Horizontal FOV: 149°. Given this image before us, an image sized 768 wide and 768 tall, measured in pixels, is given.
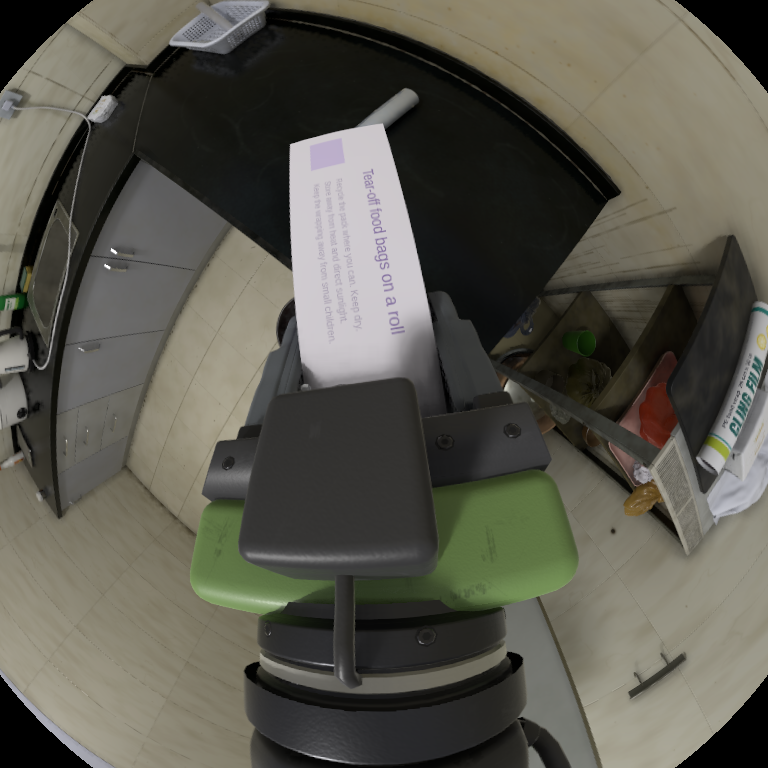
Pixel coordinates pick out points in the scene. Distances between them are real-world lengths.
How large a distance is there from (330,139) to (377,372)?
0.466 ft

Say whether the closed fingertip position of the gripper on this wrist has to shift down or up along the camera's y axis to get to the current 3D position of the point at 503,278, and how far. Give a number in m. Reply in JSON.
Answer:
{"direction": "up", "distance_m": 0.153}

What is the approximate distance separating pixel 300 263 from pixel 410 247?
0.051 metres

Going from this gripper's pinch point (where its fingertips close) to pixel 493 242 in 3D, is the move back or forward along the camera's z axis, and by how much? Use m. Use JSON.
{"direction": "forward", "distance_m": 0.290}

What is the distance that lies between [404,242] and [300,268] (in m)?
0.049

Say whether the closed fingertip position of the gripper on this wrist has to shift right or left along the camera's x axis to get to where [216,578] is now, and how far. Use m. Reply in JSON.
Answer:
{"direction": "left", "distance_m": 0.032}

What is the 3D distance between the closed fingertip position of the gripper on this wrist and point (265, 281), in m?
1.270

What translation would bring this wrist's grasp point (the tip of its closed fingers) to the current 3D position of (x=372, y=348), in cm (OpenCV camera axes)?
(0.2, 1.8, -3.5)

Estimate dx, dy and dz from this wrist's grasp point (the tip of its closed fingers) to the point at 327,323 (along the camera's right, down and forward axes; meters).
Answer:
(-0.017, 0.007, -0.033)

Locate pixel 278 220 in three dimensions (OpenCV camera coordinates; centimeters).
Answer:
(-19.4, -30.0, 45.1)

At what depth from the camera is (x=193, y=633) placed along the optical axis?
99.4 centimetres

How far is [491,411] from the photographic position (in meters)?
0.073

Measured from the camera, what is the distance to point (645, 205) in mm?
328

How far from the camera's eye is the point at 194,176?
0.427 metres

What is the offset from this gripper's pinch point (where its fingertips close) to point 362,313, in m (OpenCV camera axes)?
(-0.002, 0.003, -0.034)

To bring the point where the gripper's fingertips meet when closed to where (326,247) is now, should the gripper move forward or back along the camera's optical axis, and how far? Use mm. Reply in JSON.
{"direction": "back", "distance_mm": 32}

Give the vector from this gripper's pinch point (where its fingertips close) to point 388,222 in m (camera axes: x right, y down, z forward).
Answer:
(0.009, -0.043, -0.034)

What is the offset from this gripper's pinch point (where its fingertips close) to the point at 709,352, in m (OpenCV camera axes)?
(0.452, -0.010, 0.059)

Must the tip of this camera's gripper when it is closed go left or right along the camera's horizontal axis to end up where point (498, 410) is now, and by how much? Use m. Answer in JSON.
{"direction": "right", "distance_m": 0.038}

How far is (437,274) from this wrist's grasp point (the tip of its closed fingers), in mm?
359
